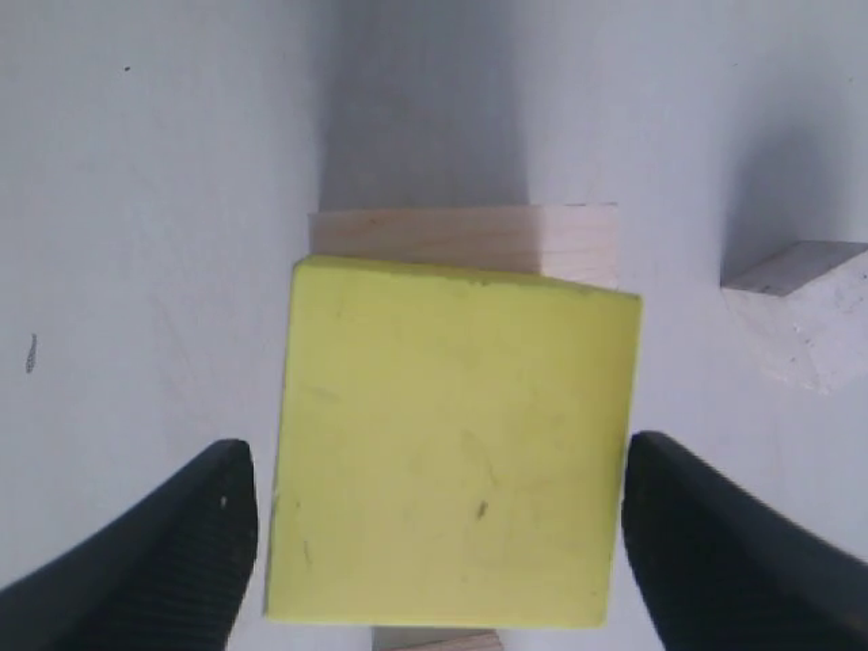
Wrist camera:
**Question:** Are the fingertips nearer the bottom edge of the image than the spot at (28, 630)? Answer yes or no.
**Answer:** No.

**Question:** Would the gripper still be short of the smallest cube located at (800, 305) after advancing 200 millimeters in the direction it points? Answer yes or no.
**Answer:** No

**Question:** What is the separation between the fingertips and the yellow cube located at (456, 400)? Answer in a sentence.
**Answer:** The Euclidean distance from the gripper fingertips to the yellow cube located at (456, 400) is 1.9 centimeters.

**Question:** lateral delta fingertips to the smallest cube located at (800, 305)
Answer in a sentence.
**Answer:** Measured sideways from the fingers, the position of the smallest cube located at (800, 305) is 12.5 centimeters to the right.

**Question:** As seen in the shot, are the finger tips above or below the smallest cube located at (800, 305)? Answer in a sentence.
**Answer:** In the shot, the finger tips are below the smallest cube located at (800, 305).

